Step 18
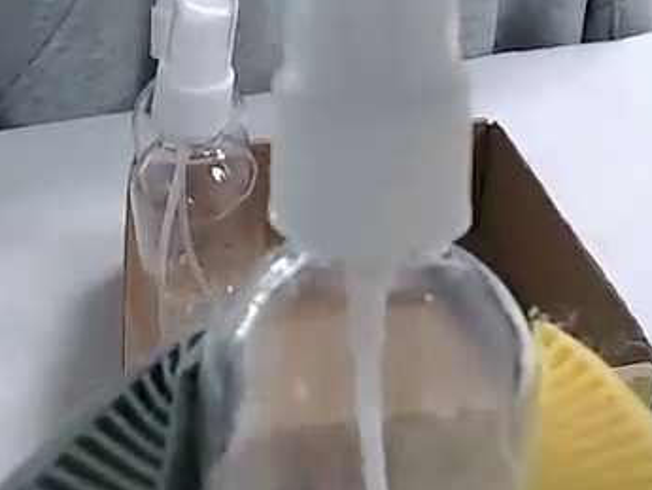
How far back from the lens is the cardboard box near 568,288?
About 0.320m

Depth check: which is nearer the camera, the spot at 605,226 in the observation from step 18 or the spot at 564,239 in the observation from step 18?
The spot at 564,239 in the observation from step 18

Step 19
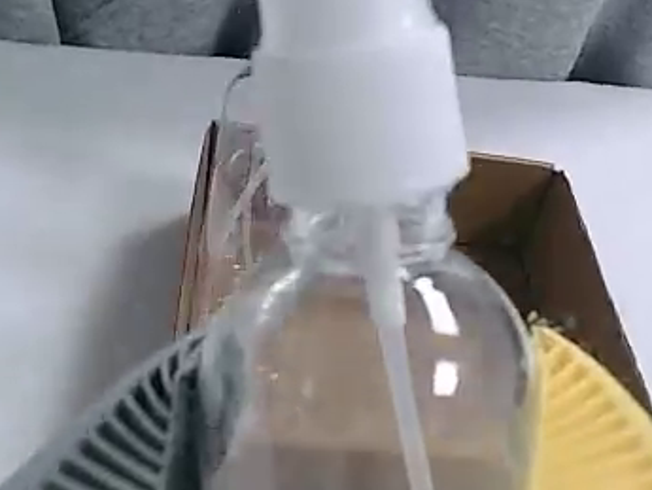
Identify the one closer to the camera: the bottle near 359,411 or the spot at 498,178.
The bottle near 359,411

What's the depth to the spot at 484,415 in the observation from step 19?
About 0.096m

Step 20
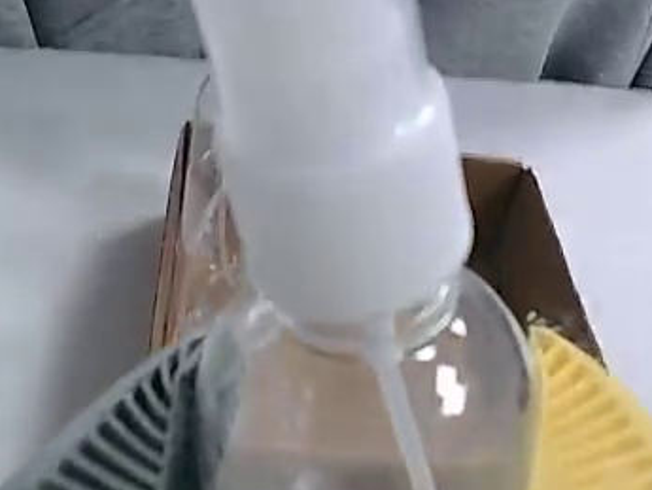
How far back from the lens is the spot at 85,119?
About 0.447m

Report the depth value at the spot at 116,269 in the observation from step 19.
About 0.367m

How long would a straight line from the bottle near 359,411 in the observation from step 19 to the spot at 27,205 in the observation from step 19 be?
About 0.323m

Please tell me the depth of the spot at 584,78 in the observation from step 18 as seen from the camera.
About 0.564m

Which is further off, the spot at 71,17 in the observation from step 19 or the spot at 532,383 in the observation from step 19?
The spot at 71,17 in the observation from step 19

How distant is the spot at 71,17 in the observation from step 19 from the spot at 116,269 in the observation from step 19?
About 0.181m

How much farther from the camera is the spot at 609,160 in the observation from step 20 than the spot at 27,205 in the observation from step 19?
0.131m

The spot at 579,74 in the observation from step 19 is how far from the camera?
About 0.569m

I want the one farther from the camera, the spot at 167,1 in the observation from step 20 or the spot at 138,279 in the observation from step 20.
The spot at 167,1 in the observation from step 20

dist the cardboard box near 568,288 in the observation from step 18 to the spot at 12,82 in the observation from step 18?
About 0.318m

